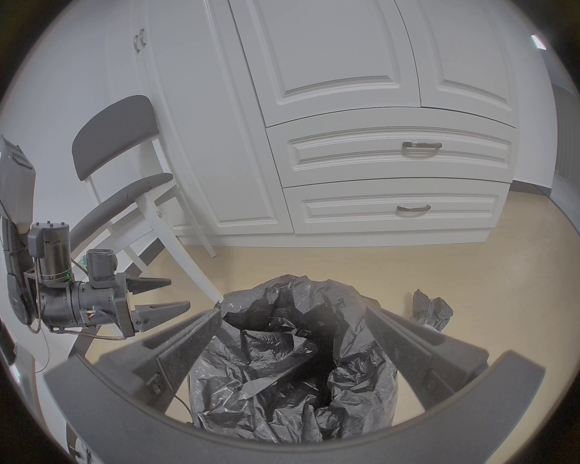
As far as I can tell, pixel (393, 259) is 47.1 cm from the camera.
Pixel (294, 310) and pixel (193, 238) differ in depth, and the closer of them is pixel (294, 310).
Taking depth into account, pixel (321, 113) and pixel (217, 161) are 35.8 cm apart.
